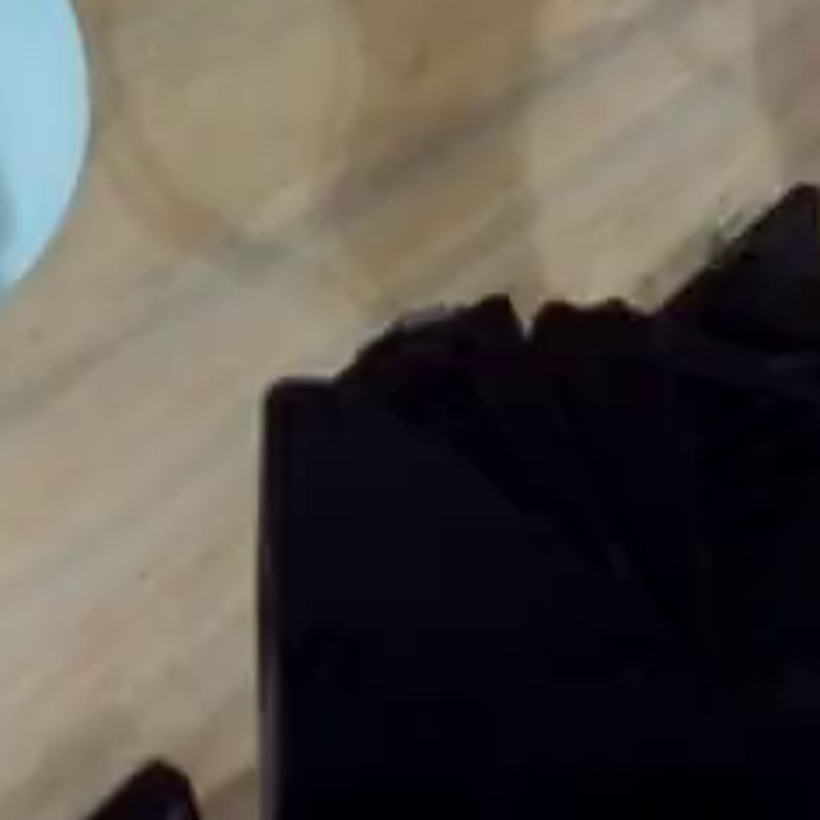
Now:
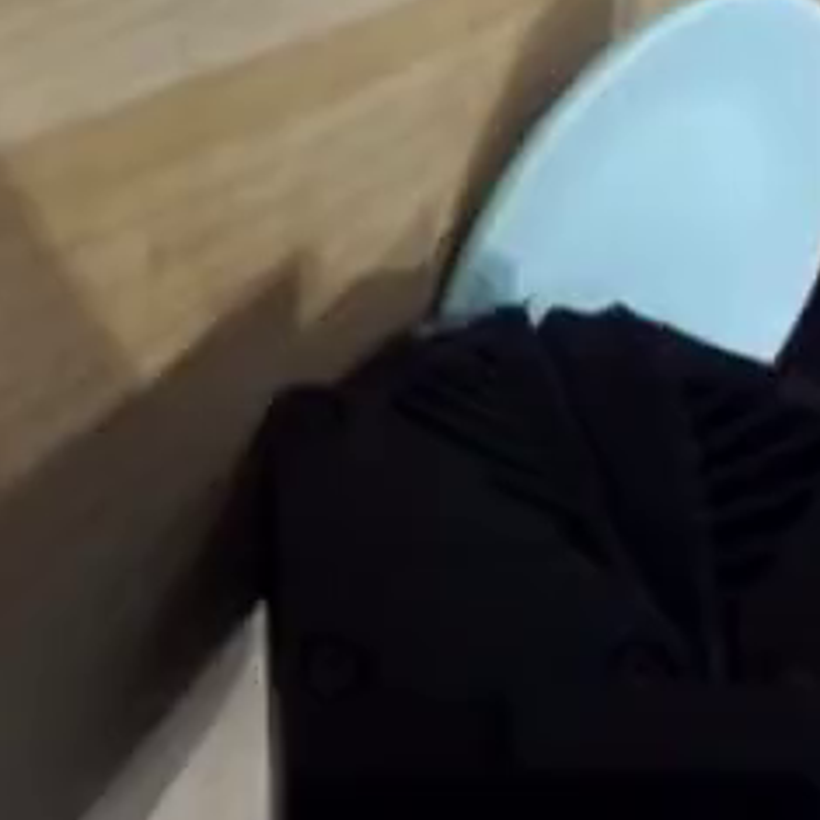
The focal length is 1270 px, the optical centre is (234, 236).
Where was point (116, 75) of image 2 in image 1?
out of view
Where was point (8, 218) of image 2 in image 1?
out of view
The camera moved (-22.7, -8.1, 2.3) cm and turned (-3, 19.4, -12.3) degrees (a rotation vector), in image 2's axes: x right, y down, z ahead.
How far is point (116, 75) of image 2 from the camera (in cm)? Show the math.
Match in image 1: out of view, so can't triangulate
Estimated depth ~ 10.1 cm
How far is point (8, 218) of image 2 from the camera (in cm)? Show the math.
Match in image 1: out of view, so can't triangulate
Estimated depth ~ 9.5 cm
